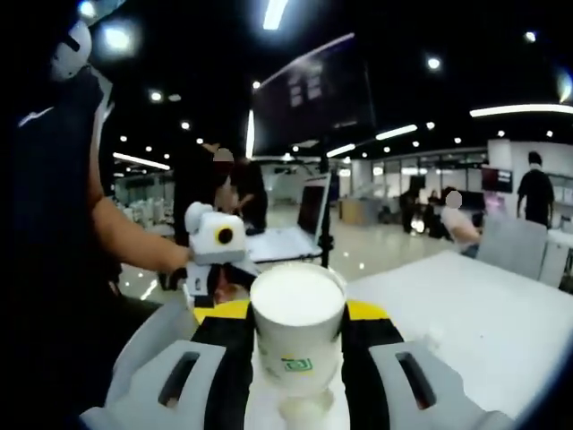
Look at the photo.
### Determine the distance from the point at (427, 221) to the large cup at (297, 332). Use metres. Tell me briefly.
Roughly 4.95 meters.

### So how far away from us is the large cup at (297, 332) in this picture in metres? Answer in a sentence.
It's about 0.08 meters away.

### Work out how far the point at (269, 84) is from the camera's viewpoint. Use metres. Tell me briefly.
Looks like 0.69 meters.

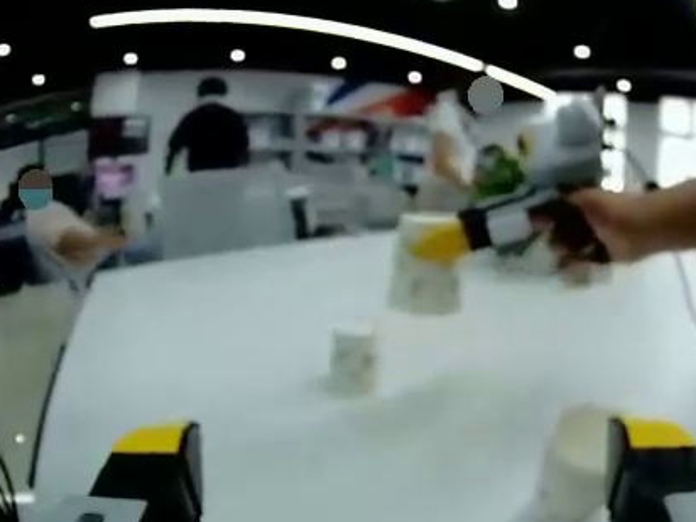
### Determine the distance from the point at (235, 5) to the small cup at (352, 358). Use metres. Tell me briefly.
Roughly 4.17 meters.

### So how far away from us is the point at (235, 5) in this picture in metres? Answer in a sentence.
It's about 3.10 meters away.

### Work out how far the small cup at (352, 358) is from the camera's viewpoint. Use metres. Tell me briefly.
Looks like 0.40 meters.

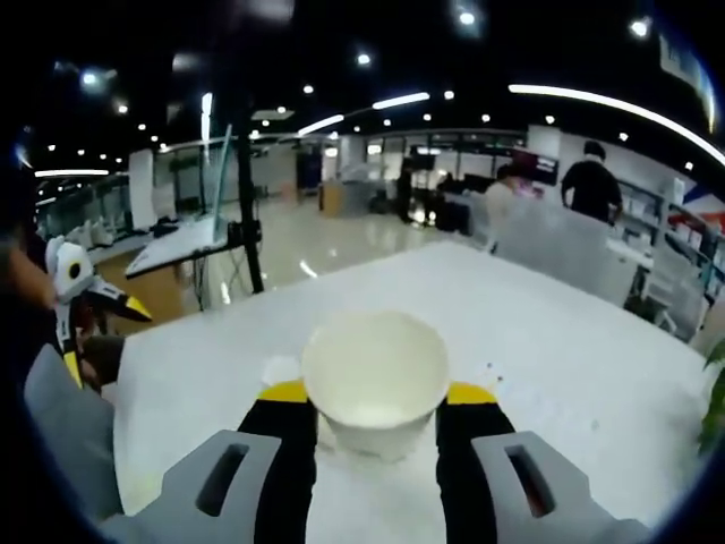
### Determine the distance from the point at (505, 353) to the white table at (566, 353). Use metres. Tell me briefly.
Roughly 0.16 meters.

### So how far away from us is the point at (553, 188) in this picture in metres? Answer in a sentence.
It's about 2.08 meters away.

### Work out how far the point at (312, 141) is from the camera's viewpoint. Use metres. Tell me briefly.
Looks like 4.93 meters.

